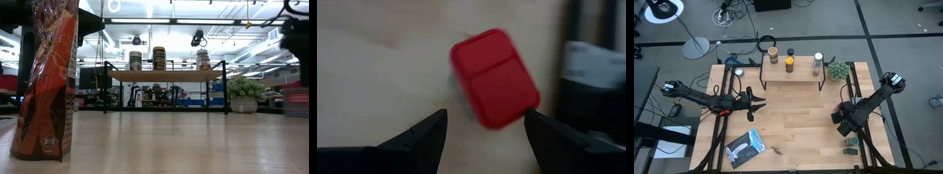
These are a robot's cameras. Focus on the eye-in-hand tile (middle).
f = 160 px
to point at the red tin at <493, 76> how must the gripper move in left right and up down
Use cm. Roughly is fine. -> Right 0 cm and up 2 cm
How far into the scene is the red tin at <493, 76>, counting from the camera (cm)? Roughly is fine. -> Around 12 cm
